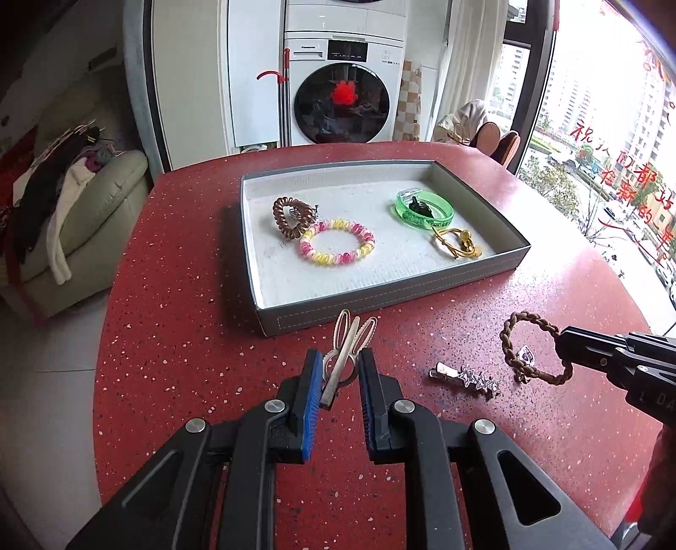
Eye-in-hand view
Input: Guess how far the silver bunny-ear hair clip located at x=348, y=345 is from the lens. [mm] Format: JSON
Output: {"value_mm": 131}
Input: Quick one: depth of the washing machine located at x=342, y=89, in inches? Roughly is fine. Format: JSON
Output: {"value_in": 40}
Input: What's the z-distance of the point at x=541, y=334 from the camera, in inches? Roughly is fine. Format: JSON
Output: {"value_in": 8}
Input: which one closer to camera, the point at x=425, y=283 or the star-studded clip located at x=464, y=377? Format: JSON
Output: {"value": "star-studded clip located at x=464, y=377"}
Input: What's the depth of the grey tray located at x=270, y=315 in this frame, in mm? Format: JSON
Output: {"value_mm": 170}
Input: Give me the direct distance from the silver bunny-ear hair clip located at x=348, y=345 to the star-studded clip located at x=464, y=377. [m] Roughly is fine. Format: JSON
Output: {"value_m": 0.10}
